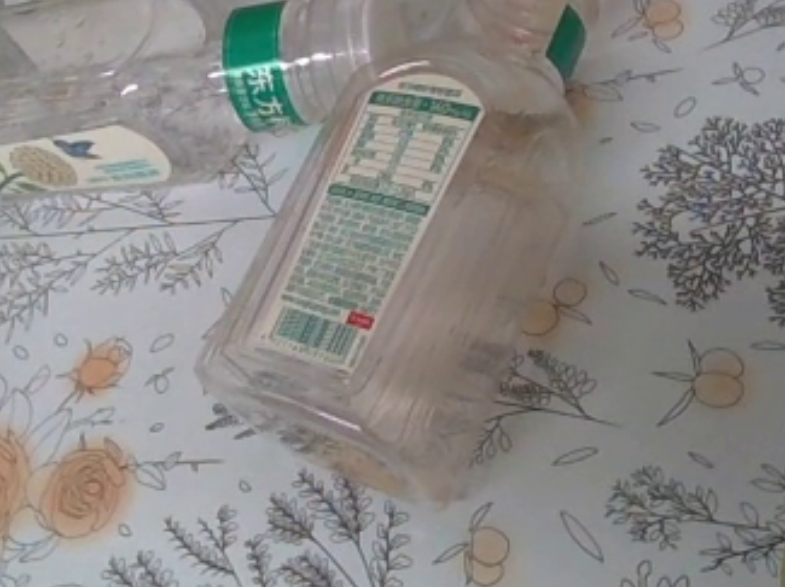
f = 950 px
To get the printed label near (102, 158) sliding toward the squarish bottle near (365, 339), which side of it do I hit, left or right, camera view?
left
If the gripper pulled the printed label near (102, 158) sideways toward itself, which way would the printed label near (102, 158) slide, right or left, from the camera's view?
right
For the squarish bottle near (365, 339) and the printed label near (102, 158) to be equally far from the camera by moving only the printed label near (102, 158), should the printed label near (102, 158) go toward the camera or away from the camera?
toward the camera
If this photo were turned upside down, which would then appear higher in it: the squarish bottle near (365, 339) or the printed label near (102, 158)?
the squarish bottle
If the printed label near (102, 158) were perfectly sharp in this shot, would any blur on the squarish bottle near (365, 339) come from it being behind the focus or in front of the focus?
in front of the focus
